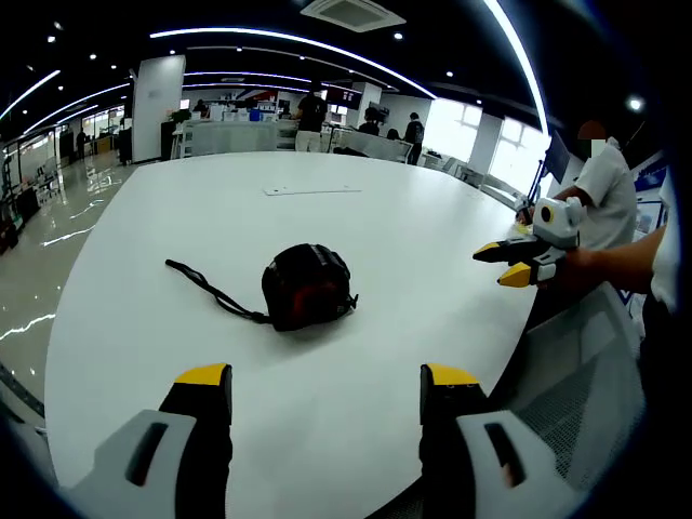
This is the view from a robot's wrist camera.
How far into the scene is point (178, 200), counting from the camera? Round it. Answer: ~43 centimeters
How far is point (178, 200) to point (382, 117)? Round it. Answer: ~377 centimeters
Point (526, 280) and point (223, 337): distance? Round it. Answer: ~37 centimeters
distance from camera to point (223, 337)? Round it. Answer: ~21 centimeters
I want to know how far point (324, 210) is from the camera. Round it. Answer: ~51 centimeters
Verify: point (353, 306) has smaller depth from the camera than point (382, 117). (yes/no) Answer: yes
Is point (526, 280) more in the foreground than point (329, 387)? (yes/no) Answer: no
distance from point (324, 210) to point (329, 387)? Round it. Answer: ~40 centimeters
